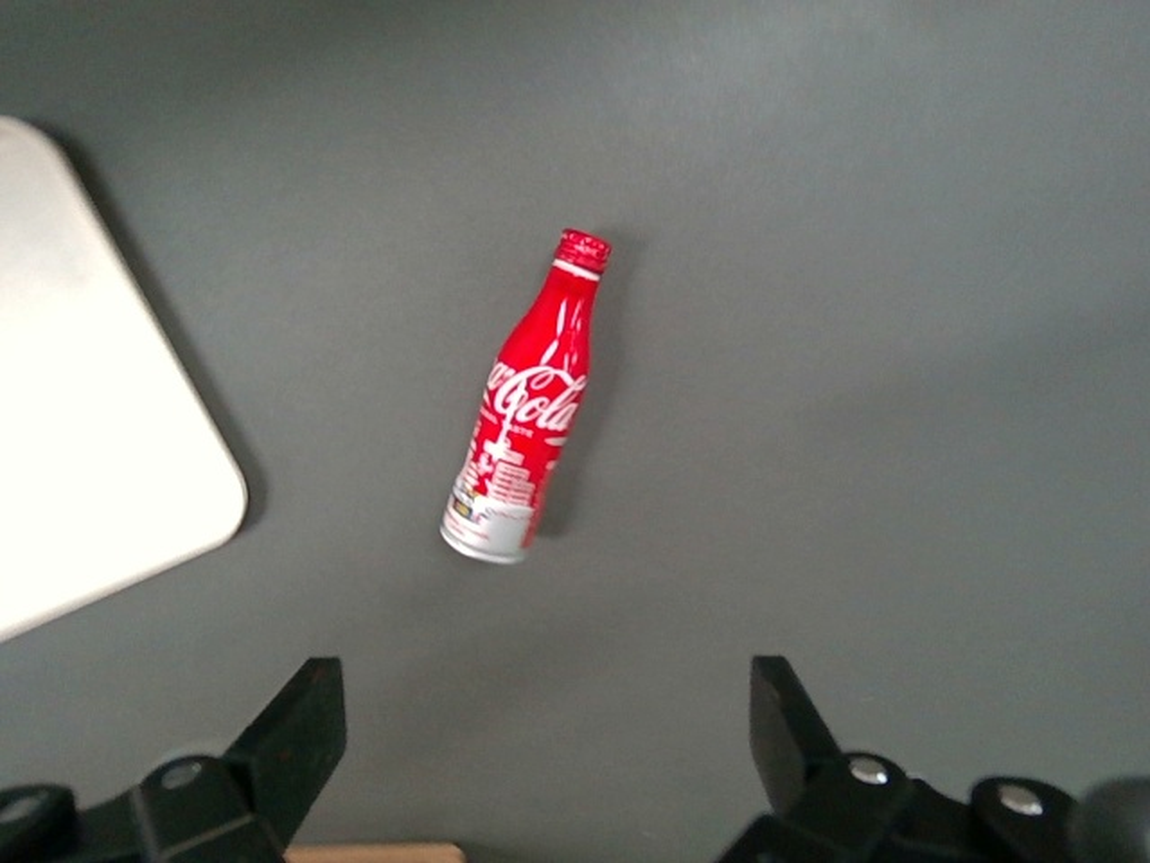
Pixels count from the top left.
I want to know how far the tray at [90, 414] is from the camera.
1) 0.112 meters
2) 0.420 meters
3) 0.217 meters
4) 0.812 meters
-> 2) 0.420 meters
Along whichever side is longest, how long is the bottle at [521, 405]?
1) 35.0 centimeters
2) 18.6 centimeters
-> 2) 18.6 centimeters
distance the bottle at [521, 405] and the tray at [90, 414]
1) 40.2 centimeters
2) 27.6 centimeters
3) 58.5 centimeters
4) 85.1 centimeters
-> 2) 27.6 centimeters
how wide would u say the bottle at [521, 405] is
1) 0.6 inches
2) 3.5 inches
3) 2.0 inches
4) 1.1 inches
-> 3) 2.0 inches
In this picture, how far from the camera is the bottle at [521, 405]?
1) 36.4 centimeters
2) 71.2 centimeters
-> 1) 36.4 centimeters
